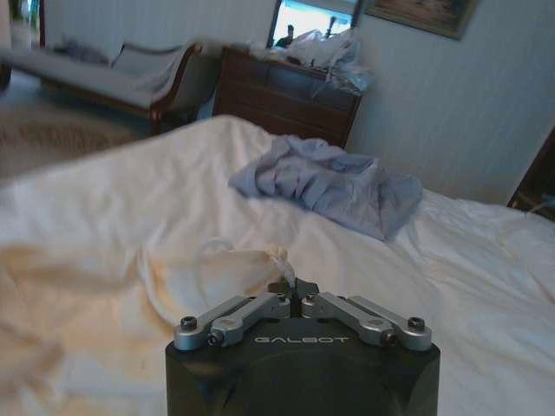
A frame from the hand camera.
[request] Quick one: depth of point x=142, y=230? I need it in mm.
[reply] 531 mm
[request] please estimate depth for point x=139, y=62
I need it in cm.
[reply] 326.5 cm
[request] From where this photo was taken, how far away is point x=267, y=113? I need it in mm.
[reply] 2765 mm
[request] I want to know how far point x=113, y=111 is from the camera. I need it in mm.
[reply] 3336 mm
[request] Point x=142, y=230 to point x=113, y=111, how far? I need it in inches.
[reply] 129.4 in
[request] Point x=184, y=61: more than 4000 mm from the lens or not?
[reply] nope
